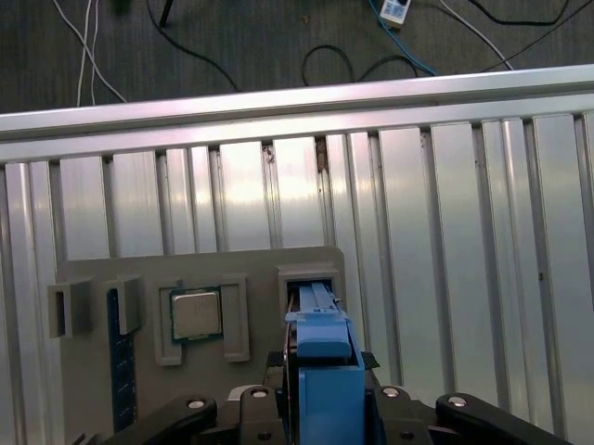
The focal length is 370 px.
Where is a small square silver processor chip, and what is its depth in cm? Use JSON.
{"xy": [197, 312], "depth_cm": 25.4}
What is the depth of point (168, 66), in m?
1.12
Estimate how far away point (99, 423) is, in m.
0.26
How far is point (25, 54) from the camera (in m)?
1.12
